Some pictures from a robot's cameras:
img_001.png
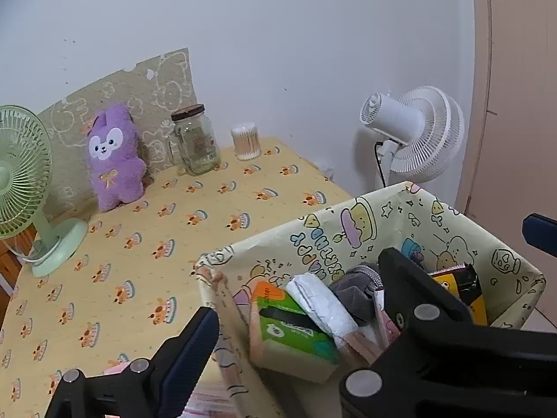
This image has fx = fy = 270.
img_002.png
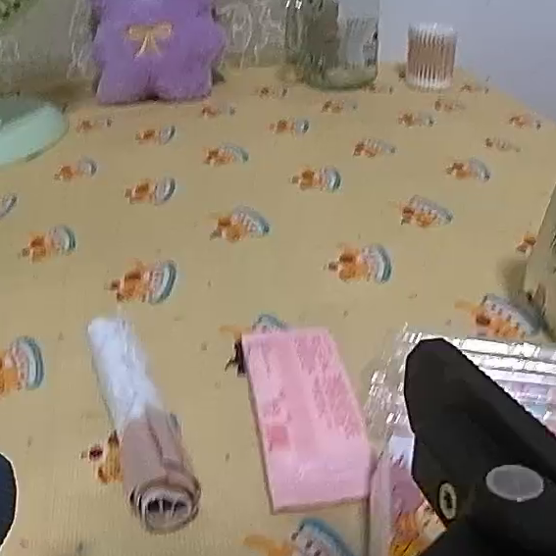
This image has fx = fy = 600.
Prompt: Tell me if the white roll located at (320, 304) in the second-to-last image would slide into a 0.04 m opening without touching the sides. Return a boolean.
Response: true

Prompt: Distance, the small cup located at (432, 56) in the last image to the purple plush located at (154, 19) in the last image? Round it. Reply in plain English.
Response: The straight-line distance between the small cup located at (432, 56) in the last image and the purple plush located at (154, 19) in the last image is 0.30 m.

